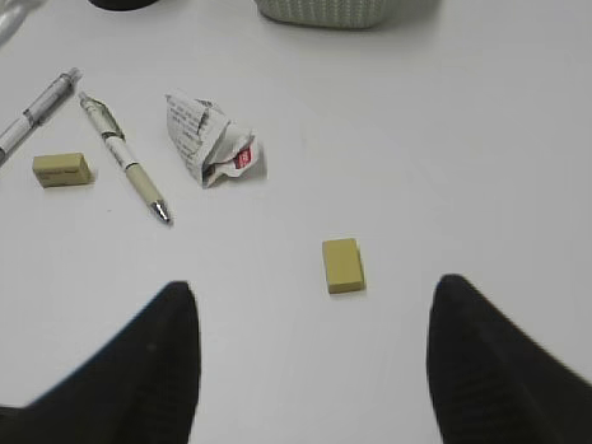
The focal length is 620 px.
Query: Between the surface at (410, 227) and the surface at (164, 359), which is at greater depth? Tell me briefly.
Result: The surface at (410, 227) is the farther one.
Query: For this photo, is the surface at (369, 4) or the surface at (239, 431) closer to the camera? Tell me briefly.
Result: It looks like the surface at (239, 431) is nearer.
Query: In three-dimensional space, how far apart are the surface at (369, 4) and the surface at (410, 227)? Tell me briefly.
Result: Best guess: 204 mm.
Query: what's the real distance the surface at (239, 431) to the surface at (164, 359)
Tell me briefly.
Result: About 254 mm.
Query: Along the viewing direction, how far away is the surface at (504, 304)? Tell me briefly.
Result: Depth: 368 mm.
